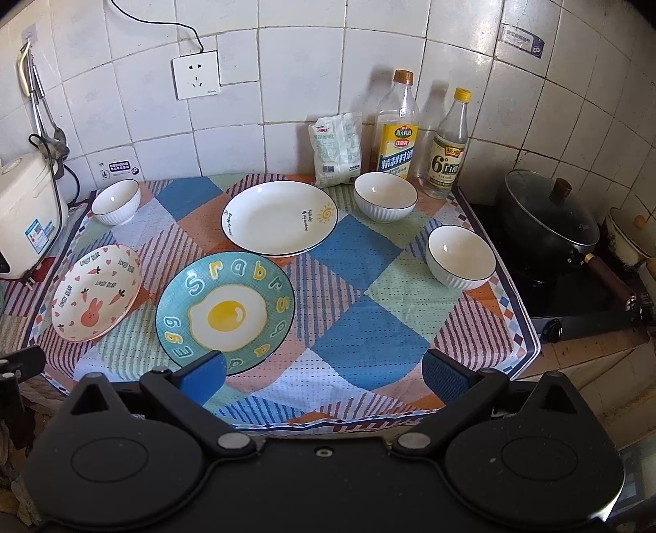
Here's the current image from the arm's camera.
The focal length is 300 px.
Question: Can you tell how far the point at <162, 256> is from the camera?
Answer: Roughly 19.1 in from the viewpoint.

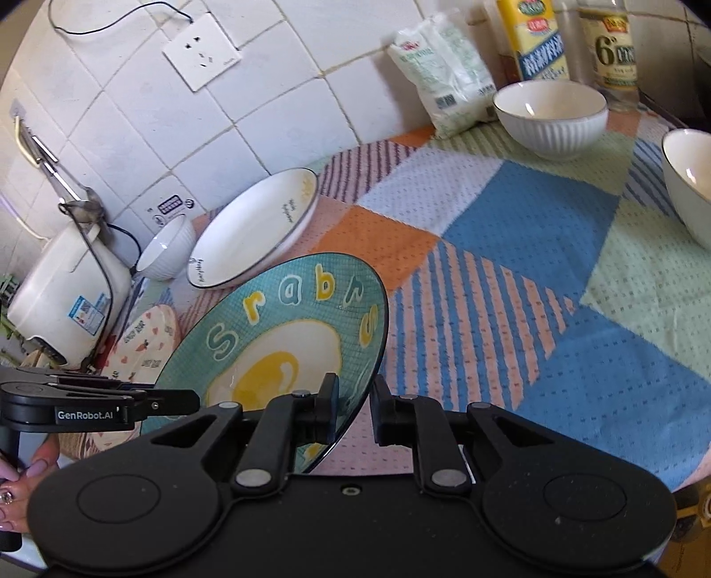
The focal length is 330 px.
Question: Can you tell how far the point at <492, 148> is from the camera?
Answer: Roughly 12.0 in from the viewpoint.

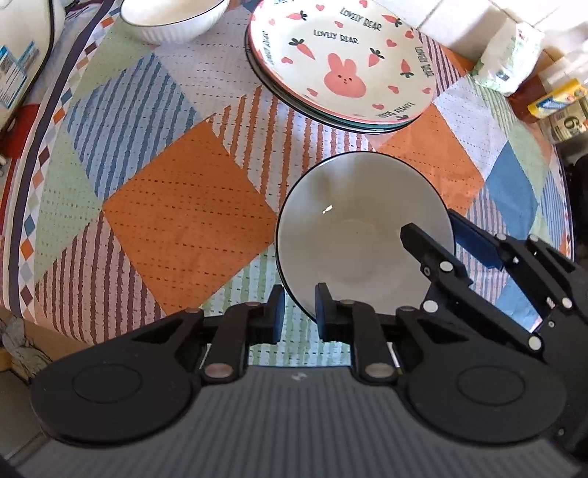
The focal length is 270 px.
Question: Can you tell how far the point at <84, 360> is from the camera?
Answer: Roughly 2.0 in from the viewpoint.

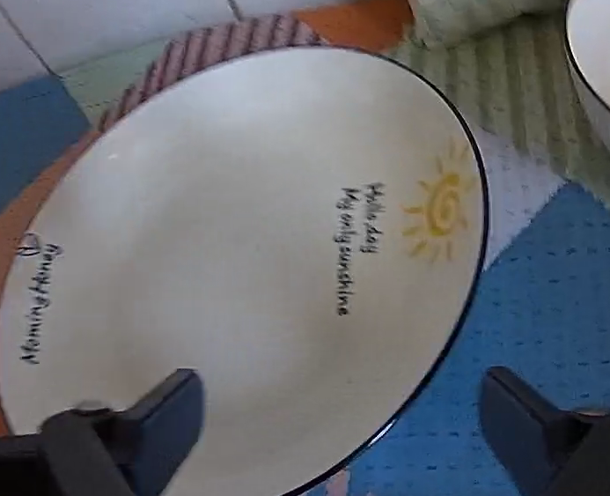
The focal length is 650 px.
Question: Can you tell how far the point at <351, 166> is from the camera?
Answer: Roughly 10.7 in from the viewpoint.

